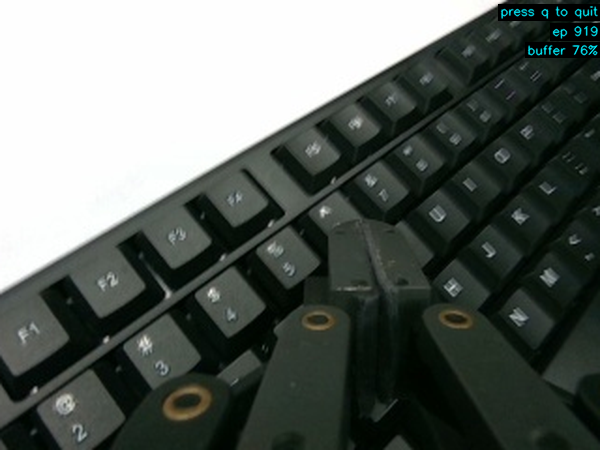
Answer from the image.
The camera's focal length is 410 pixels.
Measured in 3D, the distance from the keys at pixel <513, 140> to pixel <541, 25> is 2.9 in.
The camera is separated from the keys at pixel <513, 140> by 5.6 in.
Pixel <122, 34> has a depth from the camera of 6.6 in.
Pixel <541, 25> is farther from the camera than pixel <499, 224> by 2.0 in.
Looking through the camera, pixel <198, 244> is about 4.2 in away.
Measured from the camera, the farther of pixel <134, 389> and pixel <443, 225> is pixel <443, 225>.
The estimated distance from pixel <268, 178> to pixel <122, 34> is 3.9 in.
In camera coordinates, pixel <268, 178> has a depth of 4.8 in.
